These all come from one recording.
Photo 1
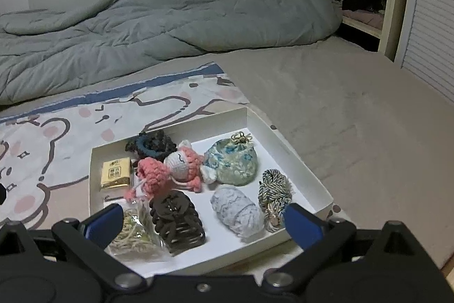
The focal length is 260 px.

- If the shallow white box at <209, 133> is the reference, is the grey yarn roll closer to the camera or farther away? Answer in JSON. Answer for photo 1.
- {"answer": "closer"}
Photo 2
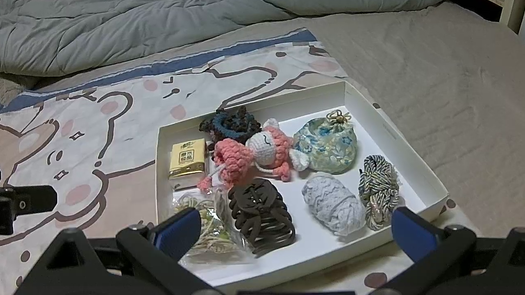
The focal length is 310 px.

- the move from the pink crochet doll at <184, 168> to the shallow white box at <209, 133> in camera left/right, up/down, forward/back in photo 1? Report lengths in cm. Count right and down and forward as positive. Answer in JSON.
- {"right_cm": 4.0, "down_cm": -5.6, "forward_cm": 11.3}
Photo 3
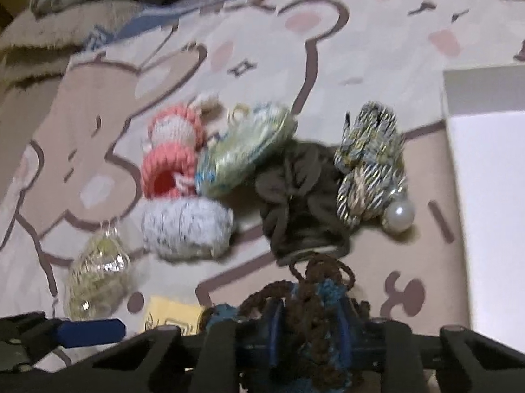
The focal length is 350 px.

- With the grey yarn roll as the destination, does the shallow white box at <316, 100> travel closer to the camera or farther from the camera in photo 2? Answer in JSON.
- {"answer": "closer"}
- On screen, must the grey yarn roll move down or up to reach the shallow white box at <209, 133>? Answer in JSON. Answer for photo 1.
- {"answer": "up"}
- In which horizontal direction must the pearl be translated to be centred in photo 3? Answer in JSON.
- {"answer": "left"}
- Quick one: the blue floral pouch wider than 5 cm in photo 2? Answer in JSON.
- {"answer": true}
